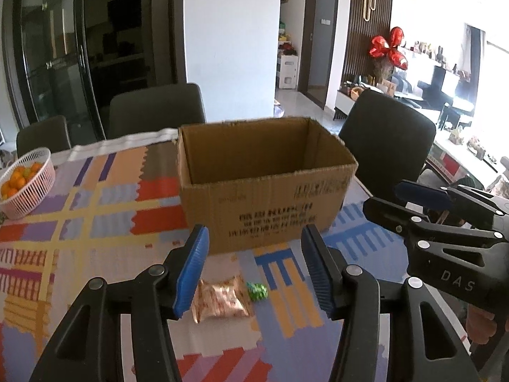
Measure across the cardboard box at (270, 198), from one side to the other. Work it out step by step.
Real size ≈ 20.3 cm
Edge pixels: (263, 119), (274, 243)
Size in pixels = √((274 - 263)² + (243 - 119)²) = 124 px
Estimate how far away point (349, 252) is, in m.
0.326
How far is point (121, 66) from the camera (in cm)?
246.9
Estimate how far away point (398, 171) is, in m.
0.642
